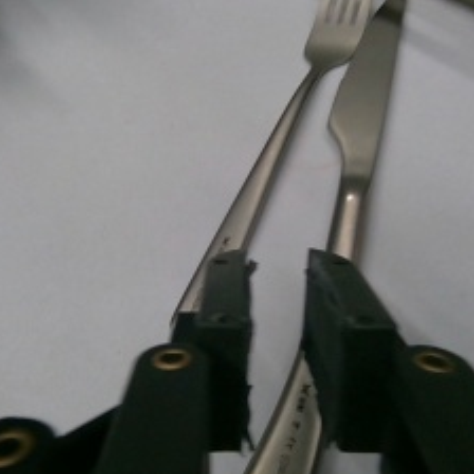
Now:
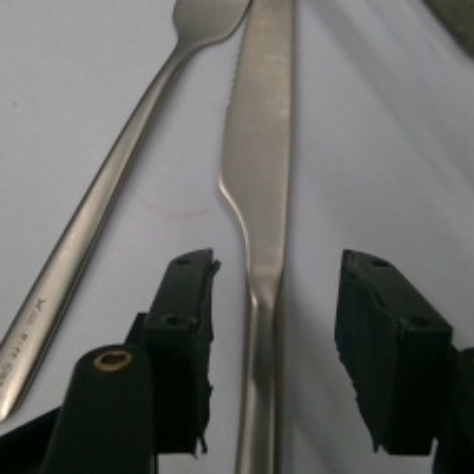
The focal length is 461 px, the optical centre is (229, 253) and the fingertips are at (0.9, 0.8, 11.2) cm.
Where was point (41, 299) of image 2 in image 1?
[227, 237]
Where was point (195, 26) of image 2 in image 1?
[323, 56]
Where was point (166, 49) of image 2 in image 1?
[303, 74]
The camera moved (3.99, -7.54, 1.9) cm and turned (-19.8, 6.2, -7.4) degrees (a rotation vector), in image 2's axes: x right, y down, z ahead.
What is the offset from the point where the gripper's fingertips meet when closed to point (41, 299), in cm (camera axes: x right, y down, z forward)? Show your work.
In image 1: (227, 237)
Lens distortion: small
With the camera's turn undone = (227, 237) rotated by (19.8, -6.2, 7.4) degrees = (188, 65)
Disparity in y = 65 - 299 = -234 px
Pixels from centre = 65 - 253 = -188 px
Depth = (focal length * move down - pixels from centre * move ahead) / disparity = (461 * (-7.54) - (-188) * 1.9) / (-234) = (-3475.94 - (-357.2)) / (-234) = -3118.74 / (-234) = 13.3 cm
Right of the camera = (x - centre x) * depth / focal length = (41 - 229) * 13.3 / 461 = -5.4 cm
Down from the camera = (y - centre y) * depth / focal length = (299 - 253) * 13.3 / 461 = 1.3 cm
From the fingertips = (right, down, depth) - fingertips = (-5.4, 1.3, 13.3) - (0.9, 0.8, 11.2) = (-6.3, 0.5, 2.1) cm
Between the fingers? no
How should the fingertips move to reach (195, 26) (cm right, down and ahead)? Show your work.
In image 1: (323, 56)
Lens distortion: small
With the camera's turn undone = (323, 56) rotated by (19.8, -6.2, 7.4) degrees = (330, -152)
Disparity in y = -152 - 26 = -178 px
Pixels from centre = -152 - 253 = -405 px
Depth = (focal length * move down - pixels from centre * move ahead) / disparity = (461 * (-7.54) - (-405) * 1.9) / (-178) = (-3475.94 - (-769.5)) / (-178) = -2706.44 / (-178) = 15.2 cm
Right of the camera = (x - centre x) * depth / focal length = (195 - 229) * 15.2 / 461 = -1.1 cm
Down from the camera = (y - centre y) * depth / focal length = (26 - 253) * 15.2 / 461 = -7.5 cm
From the fingertips = (right, down, depth) - fingertips = (-1.1, -7.5, 15.2) - (0.9, 0.8, 11.2) = (-2.0, -8.3, 4.0) cm
Between the fingers? no
